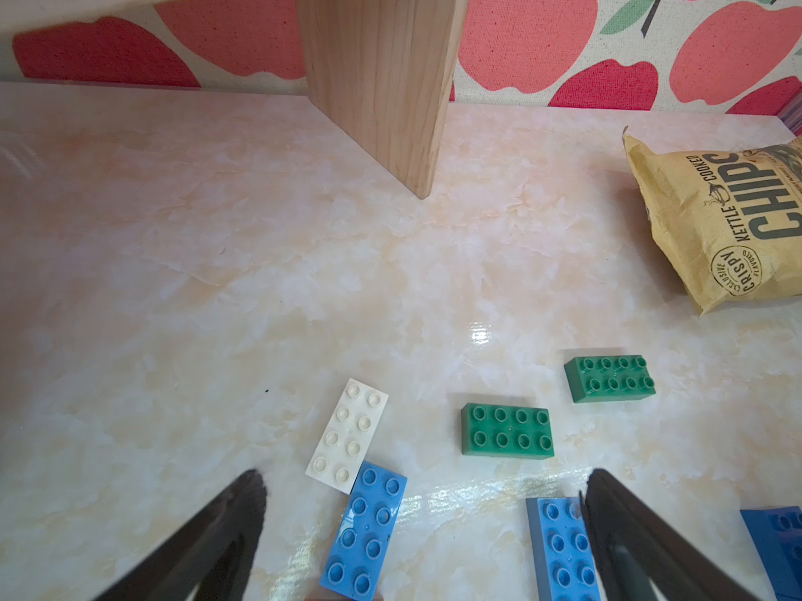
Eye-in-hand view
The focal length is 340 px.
1. up or down, gripper frame, gripper line to the mid-blue brick at (779, 527), how far
(Unit: millimeters)
153 down
2. up or down, gripper frame, gripper line to the blue brick at (351, 574), how far
(Unit: millimeters)
133 down
3. Is the mid-blue brick at (779, 527) to the gripper's left or to its right?
right
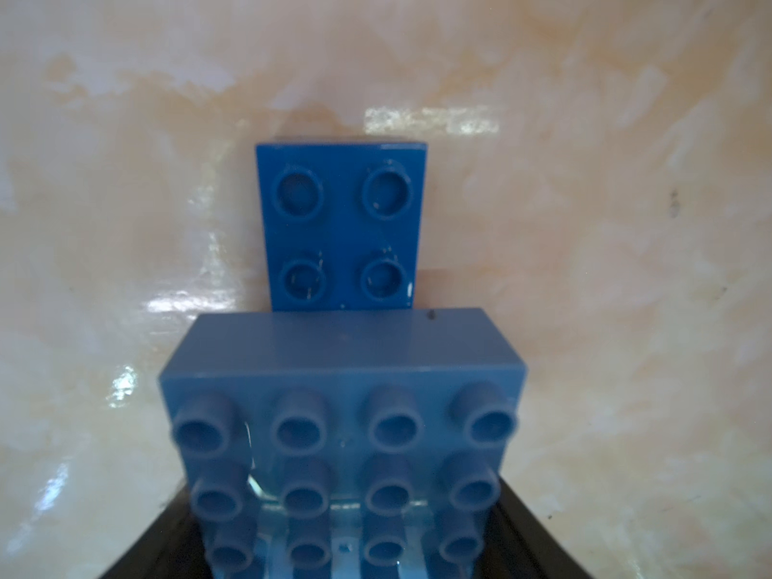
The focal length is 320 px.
4. up or down, gripper frame, gripper line to the blue brick at (353, 242), how far
(Unit: millimeters)
64 up
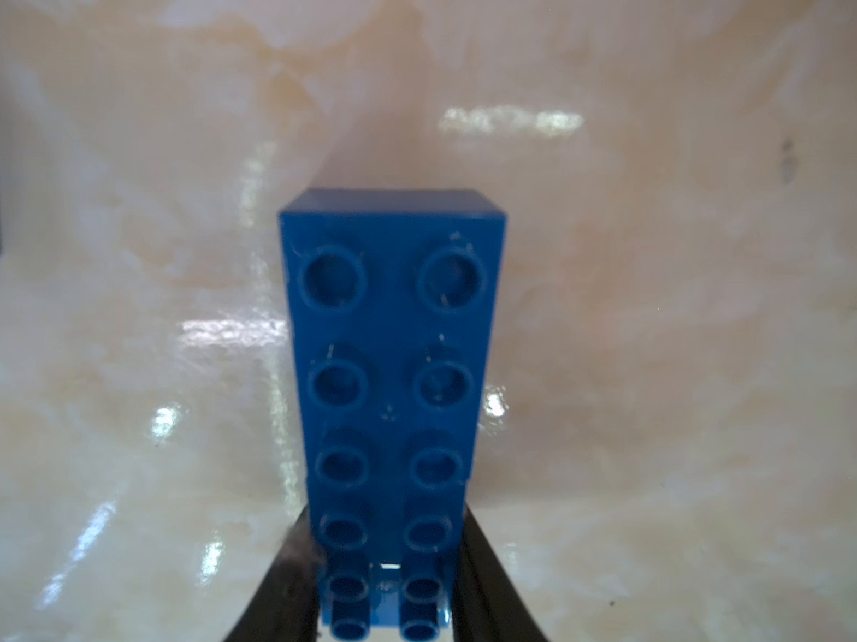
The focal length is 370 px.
5. up or down, gripper frame, gripper line to the small blue brick at (401, 508), how far
(Unit: millimeters)
24 up
